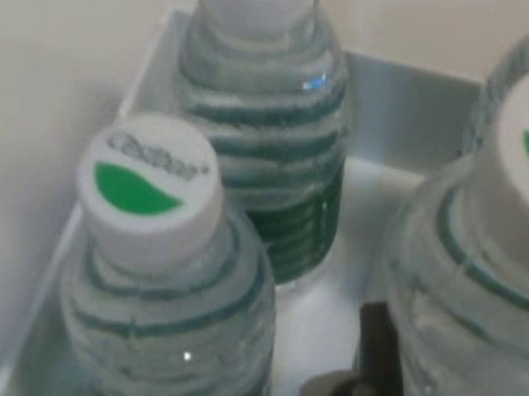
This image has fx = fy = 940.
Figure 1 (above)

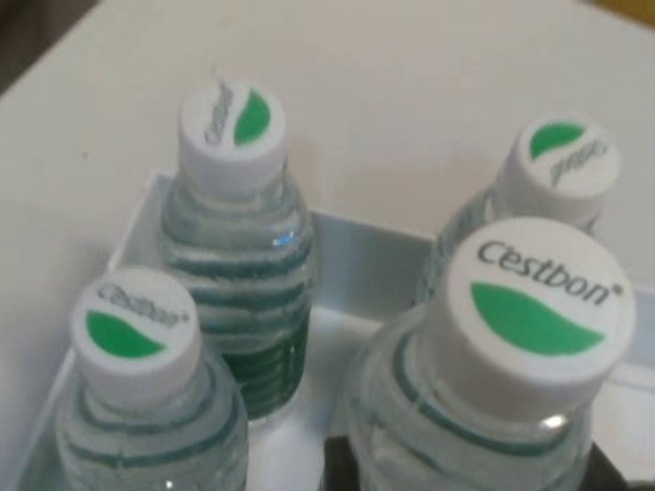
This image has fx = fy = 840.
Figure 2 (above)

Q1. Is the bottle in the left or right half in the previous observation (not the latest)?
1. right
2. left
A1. 2

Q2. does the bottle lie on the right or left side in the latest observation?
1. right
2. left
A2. 2

